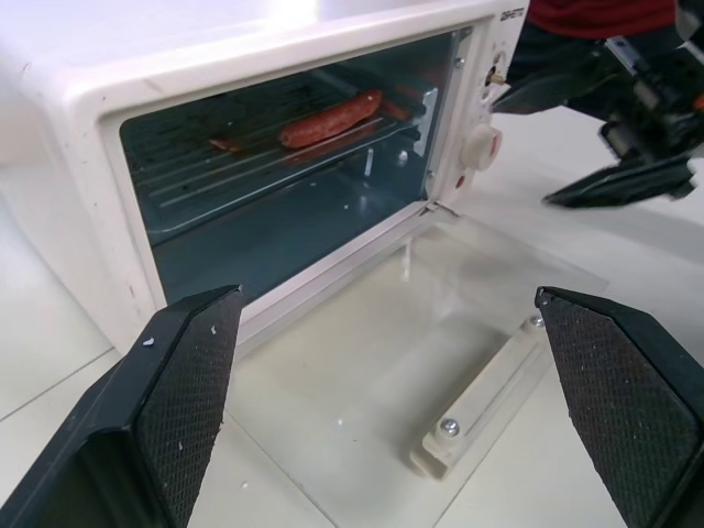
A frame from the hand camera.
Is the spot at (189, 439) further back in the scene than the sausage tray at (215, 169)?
no
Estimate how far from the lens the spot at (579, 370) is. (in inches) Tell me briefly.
The camera is separated from the spot at (579, 370) by 3.4in.
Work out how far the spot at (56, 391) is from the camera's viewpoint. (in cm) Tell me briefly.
Looking through the camera, the spot at (56, 391) is about 25.6cm away.
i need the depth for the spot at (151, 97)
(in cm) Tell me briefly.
The spot at (151, 97) lies at roughly 14.5cm from the camera.
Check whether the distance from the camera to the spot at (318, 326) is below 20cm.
no
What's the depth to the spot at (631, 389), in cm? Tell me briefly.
The camera sees the spot at (631, 389) at a depth of 7.0cm.
